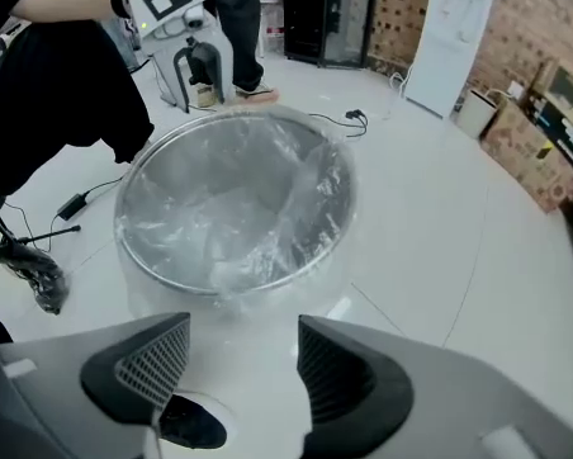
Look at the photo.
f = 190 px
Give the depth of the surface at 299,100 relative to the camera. 86.6cm
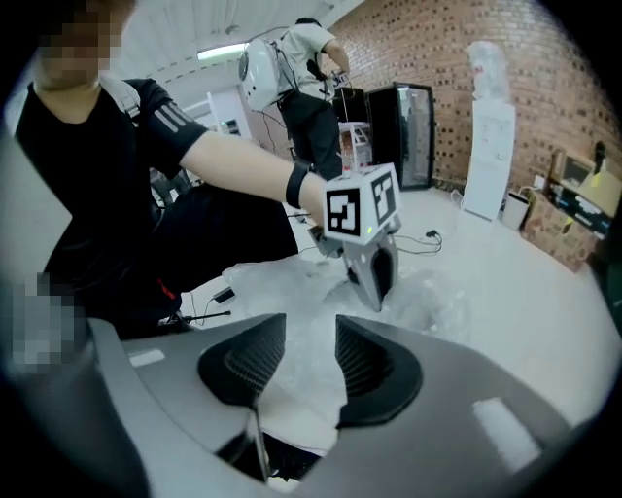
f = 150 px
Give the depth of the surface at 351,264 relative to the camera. 18.5cm
